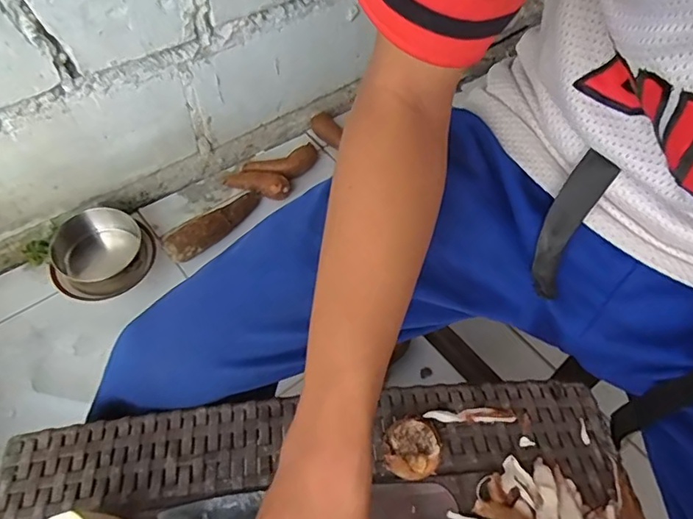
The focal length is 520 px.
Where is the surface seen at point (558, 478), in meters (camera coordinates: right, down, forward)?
(0.150, 0.155, 0.369)

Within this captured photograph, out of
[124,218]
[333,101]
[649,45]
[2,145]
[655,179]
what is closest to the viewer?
[649,45]

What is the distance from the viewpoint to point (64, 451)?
367 mm

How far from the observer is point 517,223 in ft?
1.23

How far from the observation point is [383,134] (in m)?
0.30

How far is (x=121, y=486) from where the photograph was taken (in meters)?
0.36

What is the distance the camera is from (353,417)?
0.26 meters

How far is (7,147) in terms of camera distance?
0.81m

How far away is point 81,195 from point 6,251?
160 mm

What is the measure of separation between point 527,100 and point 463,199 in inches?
3.38

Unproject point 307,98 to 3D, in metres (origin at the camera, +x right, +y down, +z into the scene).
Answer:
(-0.085, -0.355, 1.149)

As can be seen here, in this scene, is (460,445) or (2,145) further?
(2,145)

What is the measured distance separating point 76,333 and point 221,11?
1.941 feet

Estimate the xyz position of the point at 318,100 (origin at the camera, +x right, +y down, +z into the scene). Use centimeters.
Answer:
(-6.2, -35.5, 116.2)

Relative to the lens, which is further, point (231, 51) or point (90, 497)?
point (231, 51)

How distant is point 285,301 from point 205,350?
6.5 centimetres

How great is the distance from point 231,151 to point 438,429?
0.85 meters

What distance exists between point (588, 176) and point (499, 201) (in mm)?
65

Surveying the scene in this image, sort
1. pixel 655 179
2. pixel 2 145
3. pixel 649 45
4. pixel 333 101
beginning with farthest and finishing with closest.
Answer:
pixel 333 101 → pixel 2 145 → pixel 655 179 → pixel 649 45

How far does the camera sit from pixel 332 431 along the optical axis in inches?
9.97

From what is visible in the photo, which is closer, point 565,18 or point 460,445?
point 565,18

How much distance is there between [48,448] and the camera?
0.37m

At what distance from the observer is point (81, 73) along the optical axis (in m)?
0.81
